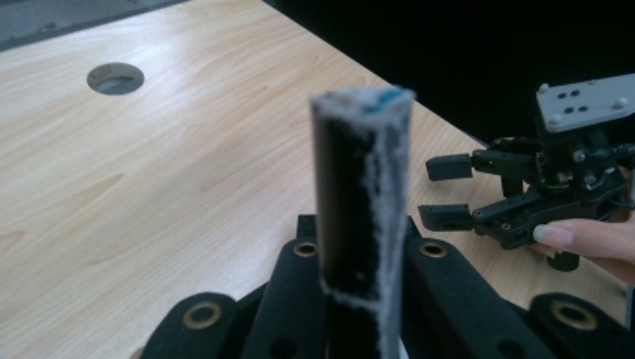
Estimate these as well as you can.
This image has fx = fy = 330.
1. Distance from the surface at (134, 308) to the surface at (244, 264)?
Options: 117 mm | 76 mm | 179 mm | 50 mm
76 mm
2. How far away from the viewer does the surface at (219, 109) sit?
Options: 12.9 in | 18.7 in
12.9 in
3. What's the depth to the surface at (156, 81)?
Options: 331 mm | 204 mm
331 mm
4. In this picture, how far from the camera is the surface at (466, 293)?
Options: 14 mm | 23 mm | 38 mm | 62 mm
62 mm
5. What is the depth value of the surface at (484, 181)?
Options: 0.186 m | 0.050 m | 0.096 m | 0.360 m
0.360 m
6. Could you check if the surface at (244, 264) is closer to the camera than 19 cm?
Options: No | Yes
No
